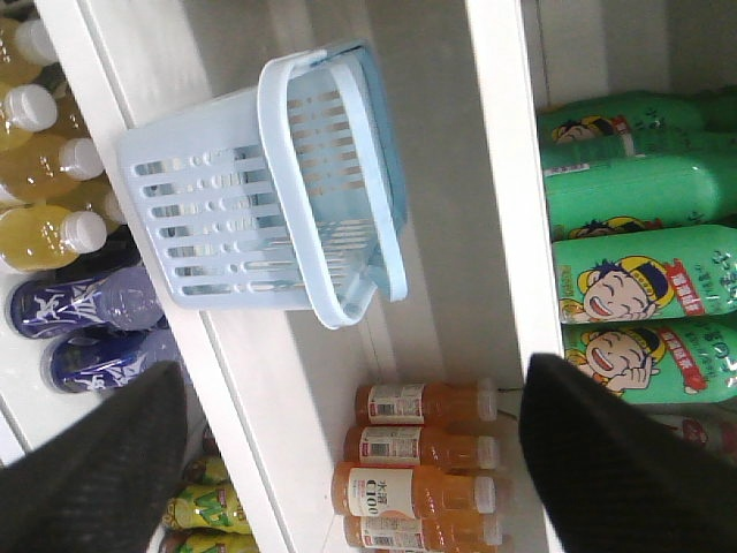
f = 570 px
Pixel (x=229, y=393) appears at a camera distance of 22 inches.
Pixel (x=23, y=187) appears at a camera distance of 21 inches.
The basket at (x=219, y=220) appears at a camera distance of 16 inches.
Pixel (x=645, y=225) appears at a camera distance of 17 inches.
